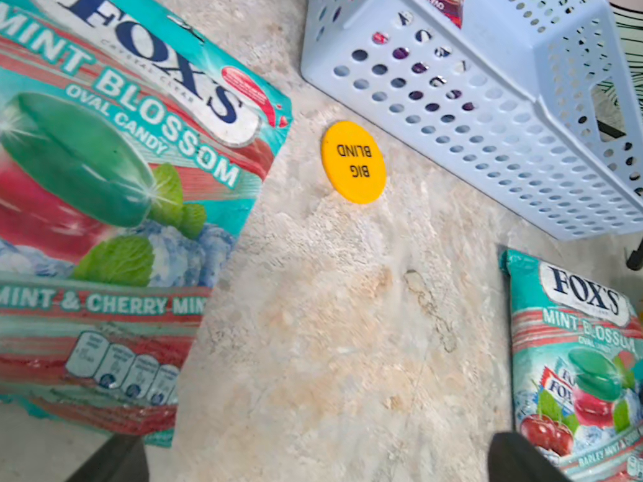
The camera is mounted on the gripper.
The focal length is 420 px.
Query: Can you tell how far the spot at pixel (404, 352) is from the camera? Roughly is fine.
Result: 9 in
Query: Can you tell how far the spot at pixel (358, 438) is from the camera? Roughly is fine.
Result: 8 in
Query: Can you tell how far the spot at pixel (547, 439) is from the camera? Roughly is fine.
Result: 11 in
